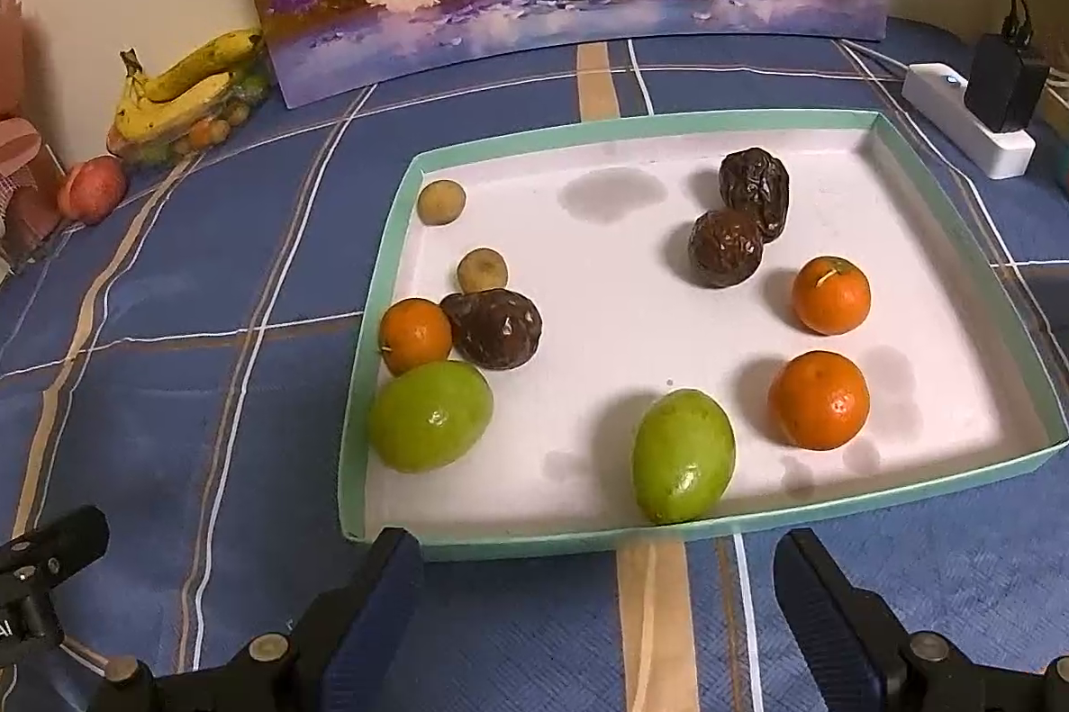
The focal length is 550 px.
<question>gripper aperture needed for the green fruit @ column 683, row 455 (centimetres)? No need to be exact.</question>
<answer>3 cm or so.</answer>
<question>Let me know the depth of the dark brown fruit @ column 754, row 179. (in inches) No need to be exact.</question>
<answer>10 in from the camera.</answer>
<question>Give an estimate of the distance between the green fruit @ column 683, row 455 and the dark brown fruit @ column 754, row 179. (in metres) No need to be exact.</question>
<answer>It's about 0.16 m.</answer>
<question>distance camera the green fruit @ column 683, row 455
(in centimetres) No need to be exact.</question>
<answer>Around 17 cm.</answer>
